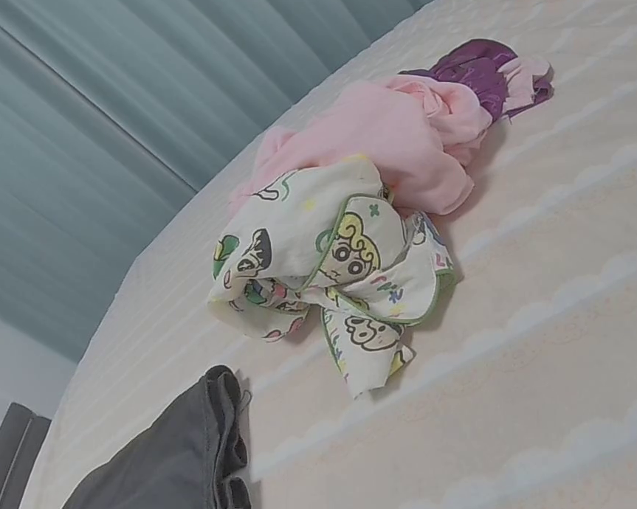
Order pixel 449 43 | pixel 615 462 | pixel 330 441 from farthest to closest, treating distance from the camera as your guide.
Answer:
pixel 449 43, pixel 330 441, pixel 615 462

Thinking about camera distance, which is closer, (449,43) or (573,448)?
(573,448)

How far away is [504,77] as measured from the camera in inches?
14.24

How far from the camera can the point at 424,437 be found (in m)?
0.169

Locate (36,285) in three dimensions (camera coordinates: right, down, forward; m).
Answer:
(-1.691, 0.088, 2.048)

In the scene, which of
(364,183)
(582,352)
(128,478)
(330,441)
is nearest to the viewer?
(582,352)

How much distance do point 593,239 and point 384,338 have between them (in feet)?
0.433

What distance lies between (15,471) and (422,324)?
8.460 ft

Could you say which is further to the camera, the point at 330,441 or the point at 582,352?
the point at 330,441

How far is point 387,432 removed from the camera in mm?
187

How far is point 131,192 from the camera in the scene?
180.2 centimetres

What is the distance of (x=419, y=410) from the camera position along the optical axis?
0.602 ft

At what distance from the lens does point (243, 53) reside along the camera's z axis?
4.928 ft

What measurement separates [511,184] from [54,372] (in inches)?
111.65

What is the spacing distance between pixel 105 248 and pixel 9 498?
1.505m

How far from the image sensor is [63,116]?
5.177 ft

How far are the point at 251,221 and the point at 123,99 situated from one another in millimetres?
1660

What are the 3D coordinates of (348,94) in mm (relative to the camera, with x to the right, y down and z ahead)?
(29, -165, 396)

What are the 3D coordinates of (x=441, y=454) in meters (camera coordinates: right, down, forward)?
(0.058, 0.092, 0.156)

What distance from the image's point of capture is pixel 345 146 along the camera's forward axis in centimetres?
25.3

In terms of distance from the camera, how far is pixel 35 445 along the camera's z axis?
6.008 ft

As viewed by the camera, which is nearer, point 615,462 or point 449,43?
point 615,462

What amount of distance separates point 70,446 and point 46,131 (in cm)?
155.1
